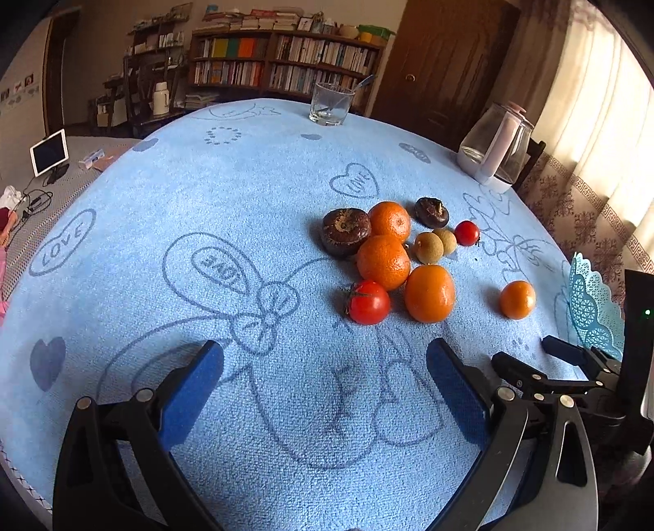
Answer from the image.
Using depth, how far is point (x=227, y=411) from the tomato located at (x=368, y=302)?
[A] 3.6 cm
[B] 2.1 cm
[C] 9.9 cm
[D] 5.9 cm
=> [C]
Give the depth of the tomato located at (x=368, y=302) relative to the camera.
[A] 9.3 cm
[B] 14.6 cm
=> [B]
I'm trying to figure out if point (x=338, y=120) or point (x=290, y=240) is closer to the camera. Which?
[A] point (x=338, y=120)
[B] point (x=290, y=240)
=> [B]
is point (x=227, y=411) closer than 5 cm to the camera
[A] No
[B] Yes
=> [A]
